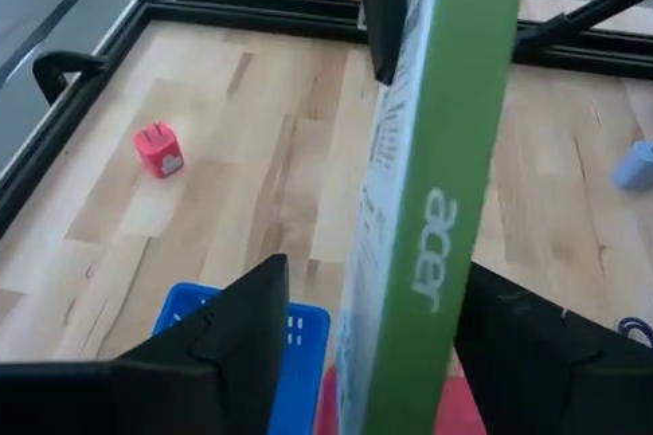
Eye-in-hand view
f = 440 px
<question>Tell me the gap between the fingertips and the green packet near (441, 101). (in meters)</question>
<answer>0.052 m.</answer>
